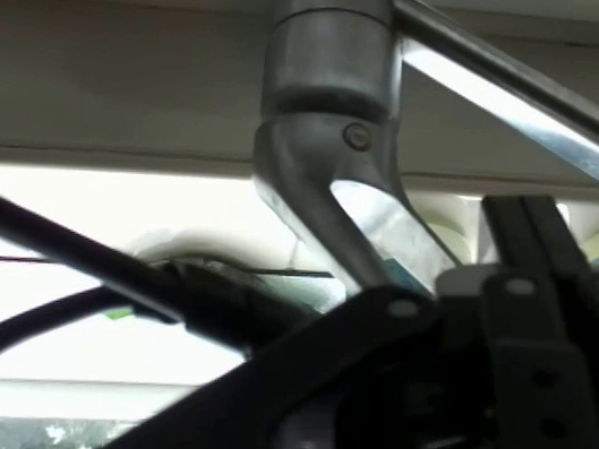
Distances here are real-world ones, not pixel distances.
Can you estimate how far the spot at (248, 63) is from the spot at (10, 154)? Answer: 0.102 m.
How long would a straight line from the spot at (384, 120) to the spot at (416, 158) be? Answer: 0.087 m.
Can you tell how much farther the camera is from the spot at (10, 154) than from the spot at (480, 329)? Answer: 0.208 m.
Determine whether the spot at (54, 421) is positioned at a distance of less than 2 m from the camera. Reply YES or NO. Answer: YES.
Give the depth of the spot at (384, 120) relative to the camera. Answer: 0.263 m.
